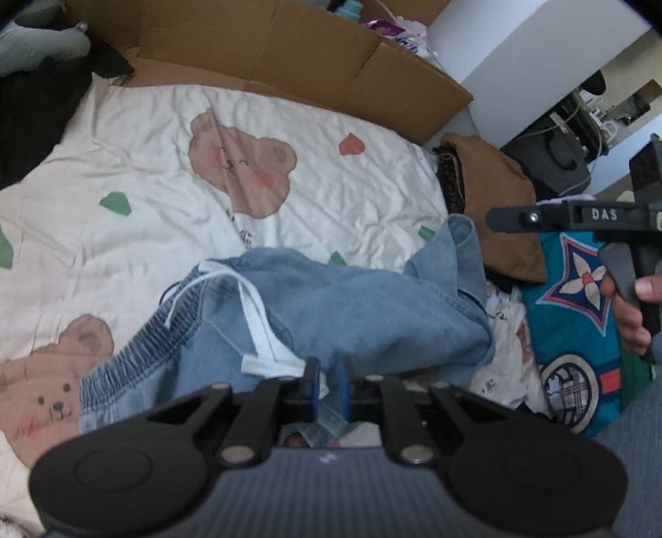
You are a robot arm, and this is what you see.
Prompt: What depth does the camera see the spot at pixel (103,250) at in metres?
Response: About 0.312 metres

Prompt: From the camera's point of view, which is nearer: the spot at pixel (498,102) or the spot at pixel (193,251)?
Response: The spot at pixel (193,251)

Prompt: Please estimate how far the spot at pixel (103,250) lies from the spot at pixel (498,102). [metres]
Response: About 0.849 metres

